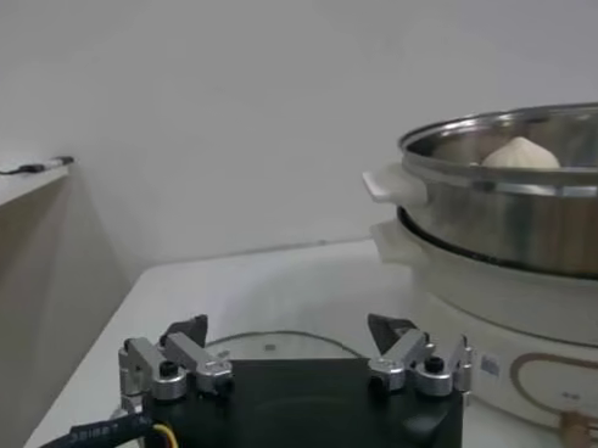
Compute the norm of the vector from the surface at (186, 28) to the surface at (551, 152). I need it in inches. The distance is about 20.6 inches.
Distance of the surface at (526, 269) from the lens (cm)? It's about 29.1 centimetres away.
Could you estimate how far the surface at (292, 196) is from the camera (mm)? Somewhere near 700 millimetres.
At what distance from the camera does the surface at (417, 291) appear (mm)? Around 413 millimetres.
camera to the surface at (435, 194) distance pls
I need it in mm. That's 337 millimetres.
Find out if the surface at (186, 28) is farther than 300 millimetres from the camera yes
